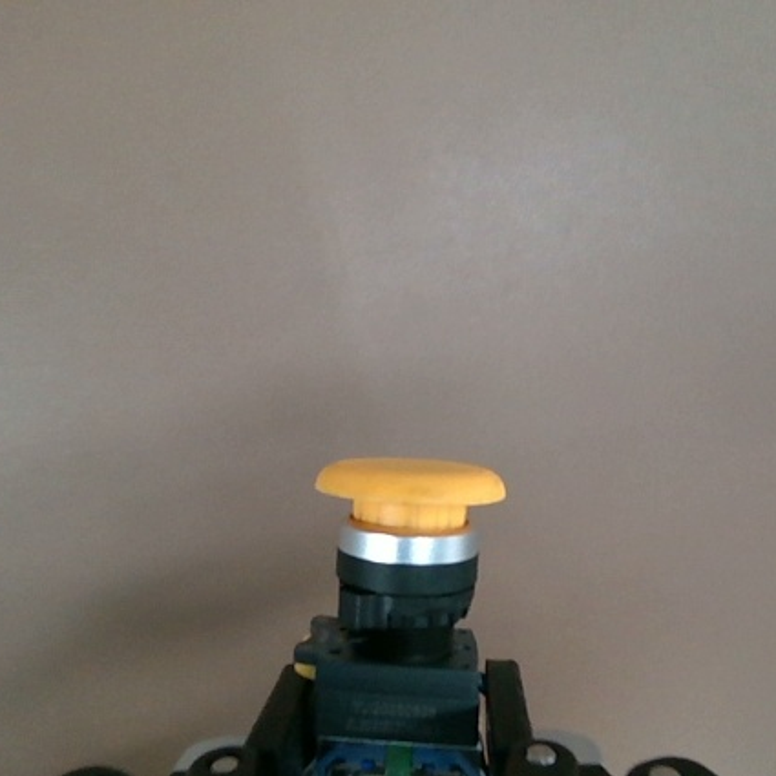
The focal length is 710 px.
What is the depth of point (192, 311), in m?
0.446
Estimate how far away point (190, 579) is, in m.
0.479
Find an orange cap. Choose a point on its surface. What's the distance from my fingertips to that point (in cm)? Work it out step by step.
Where the fingertips would meet: pixel (399, 698), depth ≈ 16.4 cm
Orange cap: pixel (409, 486), depth ≈ 14.5 cm
Forward = object depth - fingertip depth = 14.5 - 16.4 = -1.9 cm
Right of the fingertips ≈ 0.3 cm
Down from the fingertips ≈ -5.0 cm
Distance = √(forward² + right² + down²) = √((-1.9)² + 0.3² + (-5.0)²) = 5.4 cm
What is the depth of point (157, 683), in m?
0.492
